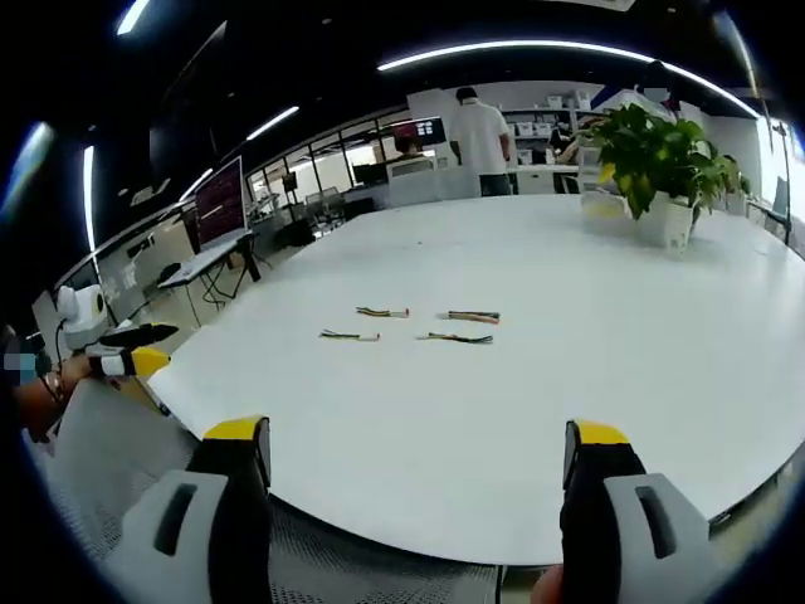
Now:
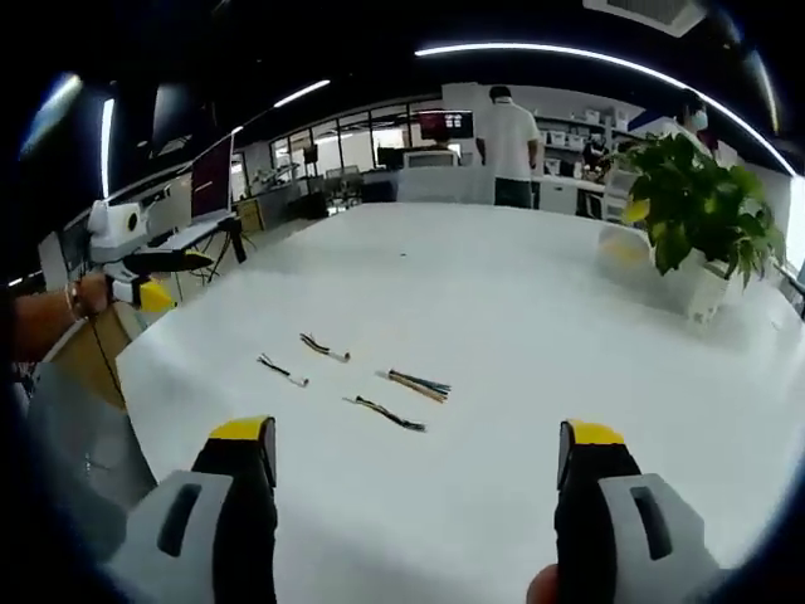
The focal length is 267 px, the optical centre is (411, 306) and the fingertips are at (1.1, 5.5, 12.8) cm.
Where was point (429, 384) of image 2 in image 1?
[484, 313]
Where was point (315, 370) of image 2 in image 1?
[382, 327]
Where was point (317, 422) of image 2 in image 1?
[400, 359]
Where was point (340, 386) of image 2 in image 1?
[410, 332]
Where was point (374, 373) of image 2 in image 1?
[434, 317]
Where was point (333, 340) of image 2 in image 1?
[386, 306]
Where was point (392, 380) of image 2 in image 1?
[452, 318]
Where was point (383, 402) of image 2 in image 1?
[452, 331]
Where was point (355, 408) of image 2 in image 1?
[428, 342]
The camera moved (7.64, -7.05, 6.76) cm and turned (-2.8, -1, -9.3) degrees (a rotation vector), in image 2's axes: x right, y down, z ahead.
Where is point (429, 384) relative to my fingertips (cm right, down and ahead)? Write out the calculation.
In image 1: (484, 313)
Lens distortion: small
With the camera's turn undone = (484, 313) rotated by (2.8, 1, 9.3) degrees = (488, 312)
Disparity in y = 312 - 384 = -72 px
Pixels from centre = 312 - 306 = 6 px
Depth = (focal length * move down - pixels from centre * move ahead) / disparity = (267 * (-7.05) - 6 * 6.76) / (-72) = (-1882.35 - 40.56) / (-72) = -1922.91 / (-72) = 26.7 cm
Right of the camera ~ 1.9 cm
Down from the camera ~ 8.1 cm
Offset = (right, down, depth) - fingertips = (1.9, 8.1, 26.7) - (1.1, 5.5, 12.8) = (0.8, 2.6, 13.9) cm
Between the fingers? no
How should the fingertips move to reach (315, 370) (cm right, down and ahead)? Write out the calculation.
In image 1: (382, 327)
Lens distortion: too large to triangulate
Depth ~ 29.4 cm
Right of the camera ~ -11.3 cm
Down from the camera ~ 7.6 cm
Offset = (right, down, depth) - fingertips = (-11.3, 7.6, 29.4) - (1.1, 5.5, 12.8) = (-12.4, 2.1, 16.6) cm
Between the fingers? no
